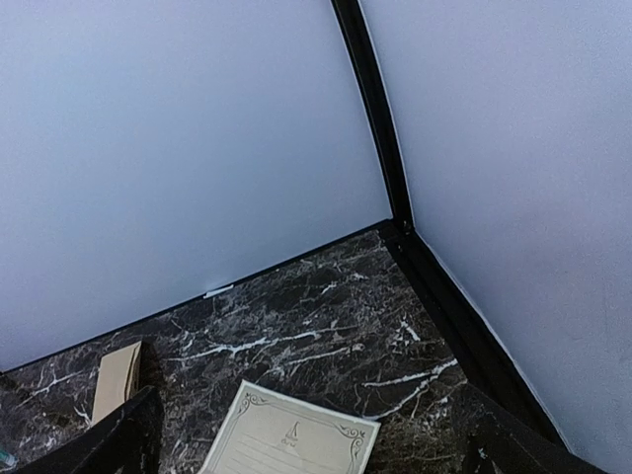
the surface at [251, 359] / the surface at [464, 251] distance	0.334 meters
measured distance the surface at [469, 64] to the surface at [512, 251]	0.182 meters
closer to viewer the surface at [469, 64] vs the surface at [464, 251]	The surface at [469, 64]
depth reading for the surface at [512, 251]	0.296 meters
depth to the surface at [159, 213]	0.538 meters
